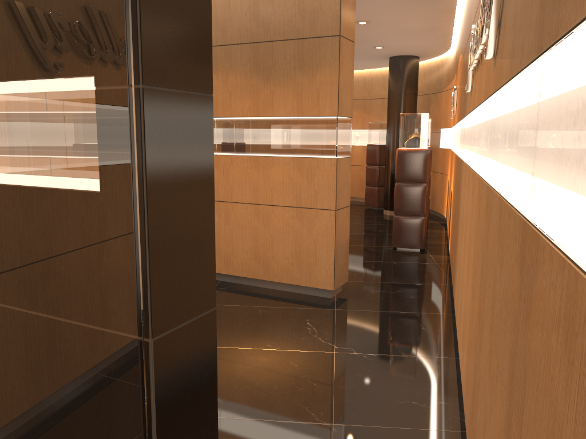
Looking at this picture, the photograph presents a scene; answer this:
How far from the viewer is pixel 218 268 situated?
579 centimetres

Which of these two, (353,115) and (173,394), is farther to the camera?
(353,115)

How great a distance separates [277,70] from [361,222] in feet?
17.7

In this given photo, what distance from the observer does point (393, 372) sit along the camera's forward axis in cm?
361

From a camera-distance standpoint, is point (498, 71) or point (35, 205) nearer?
point (35, 205)

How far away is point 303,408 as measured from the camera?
3.12m

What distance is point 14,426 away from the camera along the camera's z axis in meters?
1.25

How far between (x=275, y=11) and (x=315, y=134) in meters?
1.28

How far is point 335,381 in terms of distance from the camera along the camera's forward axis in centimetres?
347

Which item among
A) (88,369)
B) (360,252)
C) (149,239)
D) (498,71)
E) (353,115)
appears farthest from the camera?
(353,115)

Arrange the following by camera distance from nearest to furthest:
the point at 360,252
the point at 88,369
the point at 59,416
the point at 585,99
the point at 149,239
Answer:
the point at 585,99 → the point at 59,416 → the point at 88,369 → the point at 149,239 → the point at 360,252

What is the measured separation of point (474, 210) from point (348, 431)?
4.80 ft

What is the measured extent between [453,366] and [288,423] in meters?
1.43

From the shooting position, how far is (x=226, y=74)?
212 inches

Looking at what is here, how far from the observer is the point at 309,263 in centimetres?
525

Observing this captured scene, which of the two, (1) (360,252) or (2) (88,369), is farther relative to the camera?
(1) (360,252)

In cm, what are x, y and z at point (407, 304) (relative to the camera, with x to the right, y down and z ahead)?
(115, 85, 510)

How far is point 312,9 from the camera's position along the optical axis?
4.86 m

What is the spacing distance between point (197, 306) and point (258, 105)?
358cm

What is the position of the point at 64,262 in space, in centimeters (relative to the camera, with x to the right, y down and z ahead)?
(-63, 12, 139)

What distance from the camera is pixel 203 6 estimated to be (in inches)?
75.1

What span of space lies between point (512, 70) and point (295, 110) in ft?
11.6

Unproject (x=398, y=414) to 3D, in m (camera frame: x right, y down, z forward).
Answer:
(0.63, 1.18, 3.06)
